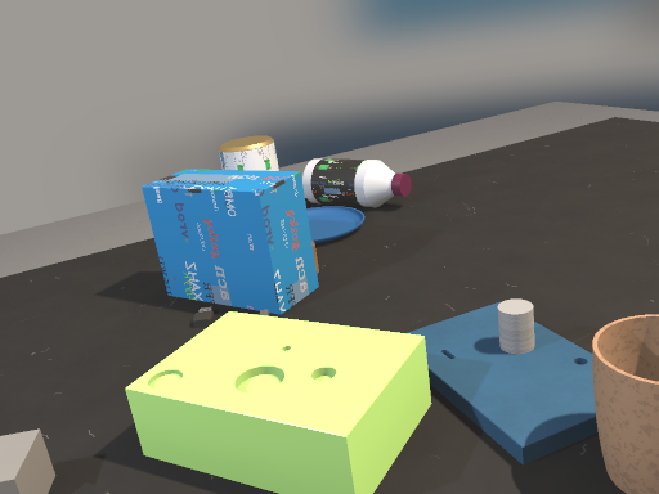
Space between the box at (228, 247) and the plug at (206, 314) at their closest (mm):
16
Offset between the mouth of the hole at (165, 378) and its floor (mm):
3
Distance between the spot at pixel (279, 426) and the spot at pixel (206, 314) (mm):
275
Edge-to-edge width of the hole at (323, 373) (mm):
16
